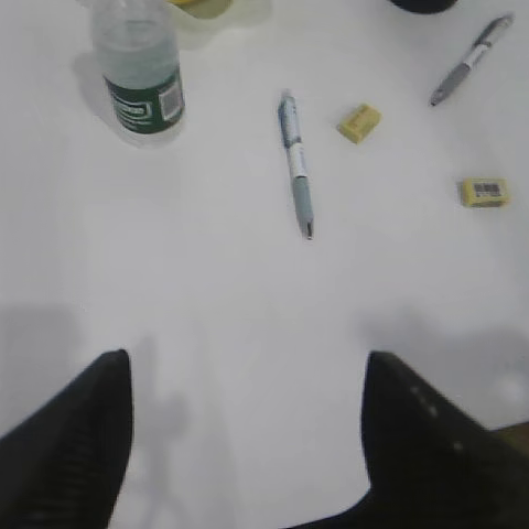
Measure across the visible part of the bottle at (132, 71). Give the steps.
Physical size ≈ 5.3 cm
Edges: (105, 76), (178, 64)
Size in the image = √((178 − 105)² + (76 − 64)²) = 74 px
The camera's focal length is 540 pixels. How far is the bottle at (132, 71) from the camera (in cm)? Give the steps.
Distance = focal length × physical size / size in the image = 540 × 5.3 / 74 = 38.7 cm
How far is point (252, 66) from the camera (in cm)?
49.8
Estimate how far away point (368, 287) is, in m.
0.407
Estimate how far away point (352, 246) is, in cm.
42.1
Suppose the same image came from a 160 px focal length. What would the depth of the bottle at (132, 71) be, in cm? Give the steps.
Distance = focal length × physical size / size in the image = 160 × 5.3 / 74 = 11.5 cm
